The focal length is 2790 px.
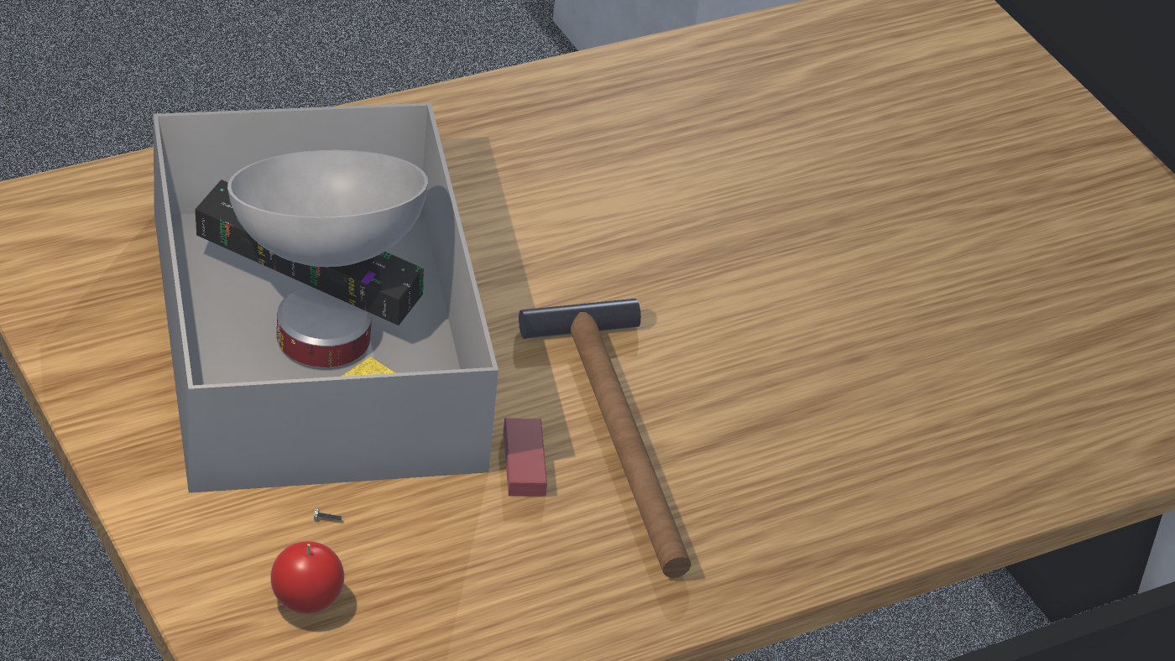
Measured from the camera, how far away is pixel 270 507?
93.50 inches

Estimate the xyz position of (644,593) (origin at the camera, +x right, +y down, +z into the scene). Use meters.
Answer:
(0.048, 0.221, 2.339)

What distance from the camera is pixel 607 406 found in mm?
2479

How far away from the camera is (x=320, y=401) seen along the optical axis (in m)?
2.338

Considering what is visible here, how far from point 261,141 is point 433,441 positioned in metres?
0.394

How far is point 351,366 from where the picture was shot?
2516mm

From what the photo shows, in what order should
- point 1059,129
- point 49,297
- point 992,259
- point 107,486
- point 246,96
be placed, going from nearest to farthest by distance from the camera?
point 107,486
point 49,297
point 992,259
point 1059,129
point 246,96

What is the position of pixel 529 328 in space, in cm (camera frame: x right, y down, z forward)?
(-5.3, -0.2, 255.4)

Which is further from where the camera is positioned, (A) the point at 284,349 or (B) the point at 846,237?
(B) the point at 846,237

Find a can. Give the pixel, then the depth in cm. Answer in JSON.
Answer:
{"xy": [321, 329], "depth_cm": 249.7}

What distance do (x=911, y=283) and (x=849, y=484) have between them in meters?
0.297

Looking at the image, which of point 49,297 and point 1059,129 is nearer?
point 49,297

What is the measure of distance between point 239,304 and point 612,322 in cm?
34.3

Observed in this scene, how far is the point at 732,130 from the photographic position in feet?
9.335

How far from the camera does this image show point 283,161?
2536 millimetres

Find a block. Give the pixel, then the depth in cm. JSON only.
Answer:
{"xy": [524, 457], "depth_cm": 242.4}

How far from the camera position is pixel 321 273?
2515 mm

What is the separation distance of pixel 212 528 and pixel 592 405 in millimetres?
372

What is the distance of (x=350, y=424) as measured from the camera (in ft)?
7.751
